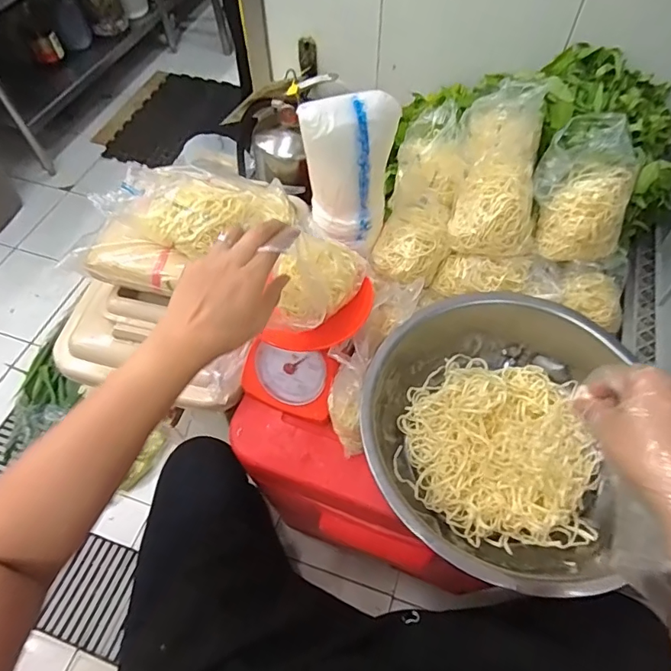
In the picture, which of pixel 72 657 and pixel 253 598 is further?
pixel 72 657

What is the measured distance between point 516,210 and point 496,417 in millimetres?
277

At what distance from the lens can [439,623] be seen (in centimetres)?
62.4

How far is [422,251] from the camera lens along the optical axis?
0.663 m

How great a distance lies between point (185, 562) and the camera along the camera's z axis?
0.584 m

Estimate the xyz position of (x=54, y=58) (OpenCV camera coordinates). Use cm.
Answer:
(-111.5, -110.0, 188.7)

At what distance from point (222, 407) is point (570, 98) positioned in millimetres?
665

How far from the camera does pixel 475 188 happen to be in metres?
0.647

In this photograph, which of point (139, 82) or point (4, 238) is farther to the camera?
point (139, 82)

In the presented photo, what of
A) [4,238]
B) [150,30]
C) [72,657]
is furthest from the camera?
[150,30]

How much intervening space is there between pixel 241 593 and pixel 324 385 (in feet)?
0.910

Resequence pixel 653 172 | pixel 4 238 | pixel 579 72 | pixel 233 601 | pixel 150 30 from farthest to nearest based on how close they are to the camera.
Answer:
pixel 150 30 → pixel 4 238 → pixel 579 72 → pixel 653 172 → pixel 233 601

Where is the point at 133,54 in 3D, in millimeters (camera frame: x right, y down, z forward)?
(-915, -1277, 2157)

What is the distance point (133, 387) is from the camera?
404 millimetres

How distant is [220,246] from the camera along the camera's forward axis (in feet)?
1.457

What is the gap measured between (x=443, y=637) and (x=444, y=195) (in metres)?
0.603

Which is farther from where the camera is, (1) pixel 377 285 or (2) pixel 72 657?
(2) pixel 72 657

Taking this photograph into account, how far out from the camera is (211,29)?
7.872 ft

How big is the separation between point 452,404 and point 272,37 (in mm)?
776

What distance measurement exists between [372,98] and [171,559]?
2.021ft

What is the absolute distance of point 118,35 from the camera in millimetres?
2009

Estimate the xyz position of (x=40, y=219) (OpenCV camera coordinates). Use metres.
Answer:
(-1.083, -0.425, 1.734)

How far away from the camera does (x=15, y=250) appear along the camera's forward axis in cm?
165.8
